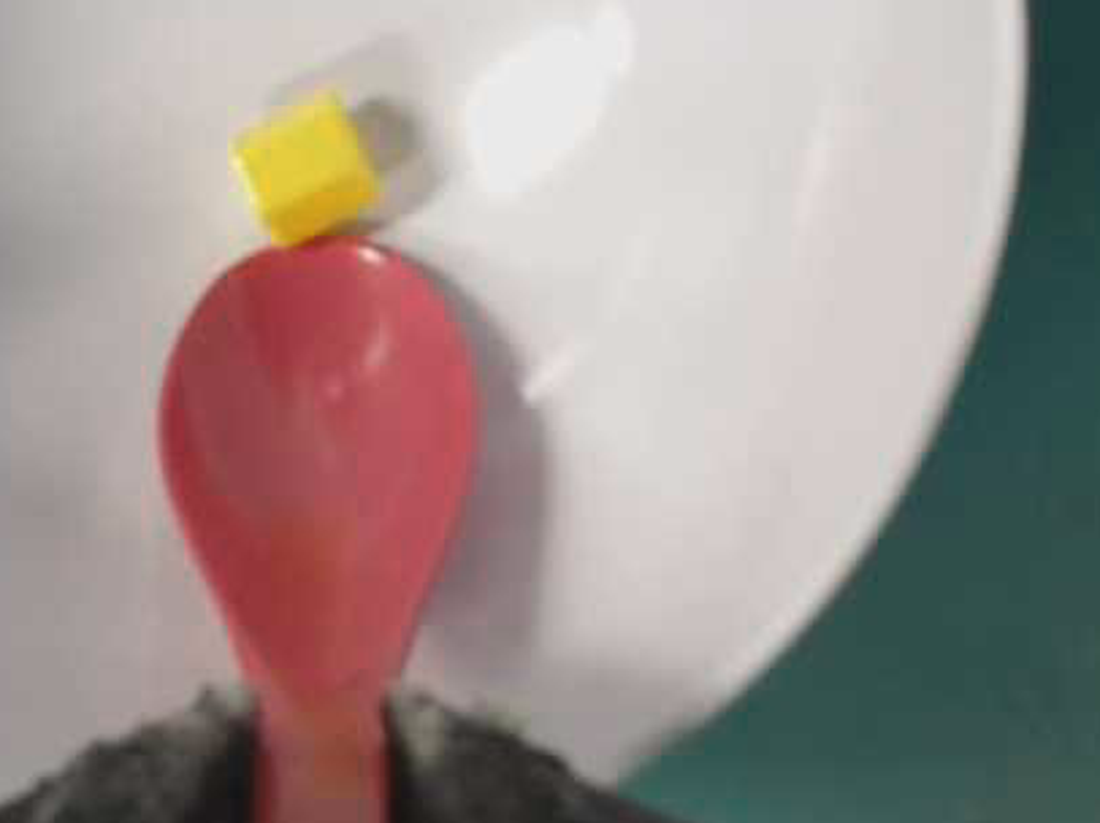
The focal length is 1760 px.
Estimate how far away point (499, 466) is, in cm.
21.0
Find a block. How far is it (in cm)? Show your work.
Pixel: (304, 171)
Edge pixels: (278, 114), (335, 228)
Apparent span = √((335 - 278)² + (228 - 114)²) = 127 px
Physical span ≈ 1.4 cm
Depth = focal length · physical span / apparent span = 1760 · 1.4 / 127 = 19.4 cm
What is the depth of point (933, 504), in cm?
22.3
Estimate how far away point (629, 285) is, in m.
0.209
